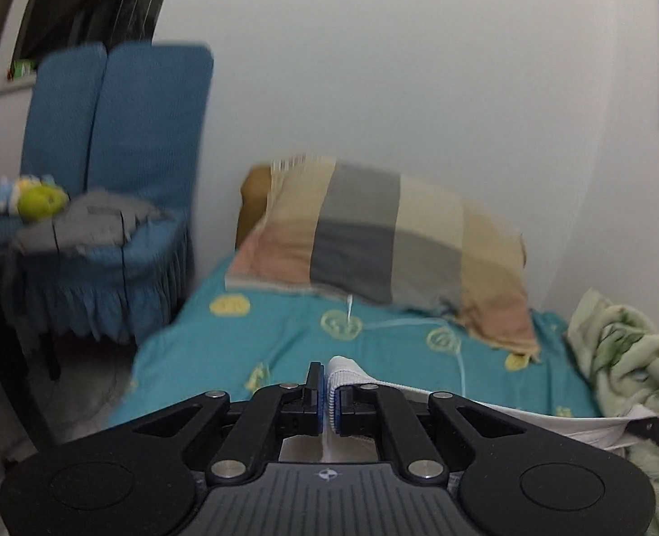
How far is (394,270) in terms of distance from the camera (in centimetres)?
68.6

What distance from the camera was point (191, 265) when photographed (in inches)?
40.87

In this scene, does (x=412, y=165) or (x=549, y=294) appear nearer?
(x=412, y=165)

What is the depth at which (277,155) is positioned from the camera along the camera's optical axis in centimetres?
92.0

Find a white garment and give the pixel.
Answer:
(527, 416)

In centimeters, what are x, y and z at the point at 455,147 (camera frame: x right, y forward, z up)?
(36.6, 89.8, 35.7)

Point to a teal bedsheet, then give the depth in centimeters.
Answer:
[279,331], 50.1 centimeters

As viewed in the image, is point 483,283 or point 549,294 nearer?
point 483,283

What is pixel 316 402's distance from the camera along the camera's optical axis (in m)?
0.102

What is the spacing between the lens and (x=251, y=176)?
2.790 ft

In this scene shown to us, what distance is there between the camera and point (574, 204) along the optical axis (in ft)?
3.107

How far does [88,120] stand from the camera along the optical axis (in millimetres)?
751

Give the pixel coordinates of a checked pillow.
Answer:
(383, 237)

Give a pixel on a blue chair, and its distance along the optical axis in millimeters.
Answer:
(113, 165), 824 millimeters

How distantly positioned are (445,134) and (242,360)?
2.697 feet

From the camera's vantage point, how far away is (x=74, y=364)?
74.1cm

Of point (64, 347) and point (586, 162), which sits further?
point (586, 162)

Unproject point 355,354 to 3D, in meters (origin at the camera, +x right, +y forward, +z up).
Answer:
(0.039, 0.498, -0.130)

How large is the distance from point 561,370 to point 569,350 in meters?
0.106

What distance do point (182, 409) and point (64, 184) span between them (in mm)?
1078

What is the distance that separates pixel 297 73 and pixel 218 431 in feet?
3.145
